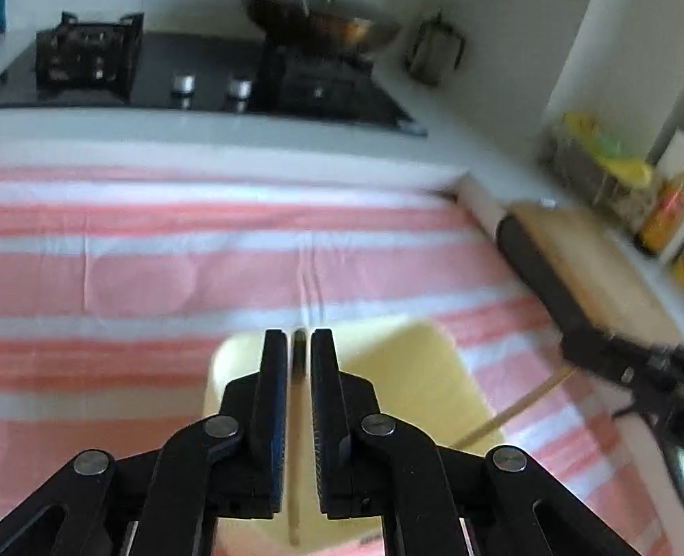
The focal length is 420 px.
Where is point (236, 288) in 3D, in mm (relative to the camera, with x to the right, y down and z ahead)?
(-106, 12, 420)

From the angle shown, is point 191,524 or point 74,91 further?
point 74,91

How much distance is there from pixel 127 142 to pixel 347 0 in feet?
1.675

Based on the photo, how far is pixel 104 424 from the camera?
0.910 ft

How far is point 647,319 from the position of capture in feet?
1.612

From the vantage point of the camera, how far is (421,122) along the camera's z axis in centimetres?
77.4

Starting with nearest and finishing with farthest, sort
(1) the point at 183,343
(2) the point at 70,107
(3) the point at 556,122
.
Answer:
1. (1) the point at 183,343
2. (2) the point at 70,107
3. (3) the point at 556,122

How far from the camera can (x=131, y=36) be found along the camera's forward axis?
0.603m

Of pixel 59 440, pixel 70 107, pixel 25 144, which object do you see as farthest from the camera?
pixel 70 107

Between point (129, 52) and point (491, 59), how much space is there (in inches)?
31.00

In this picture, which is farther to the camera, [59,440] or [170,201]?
[170,201]

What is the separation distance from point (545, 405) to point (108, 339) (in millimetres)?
453

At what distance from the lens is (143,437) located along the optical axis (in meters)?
0.284

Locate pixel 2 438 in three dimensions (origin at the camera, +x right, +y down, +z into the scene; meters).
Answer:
(-0.253, 0.133, 0.230)

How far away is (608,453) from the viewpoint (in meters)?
0.395

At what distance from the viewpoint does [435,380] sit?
11.06 inches

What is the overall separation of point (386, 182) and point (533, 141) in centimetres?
40.6

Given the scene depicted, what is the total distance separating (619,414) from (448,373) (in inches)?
12.08

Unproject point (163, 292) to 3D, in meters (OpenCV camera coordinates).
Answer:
(-0.173, 0.016, 0.386)

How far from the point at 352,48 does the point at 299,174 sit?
293 millimetres

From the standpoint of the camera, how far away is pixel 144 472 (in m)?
0.069

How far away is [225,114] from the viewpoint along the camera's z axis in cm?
56.1

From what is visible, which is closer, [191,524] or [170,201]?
[191,524]
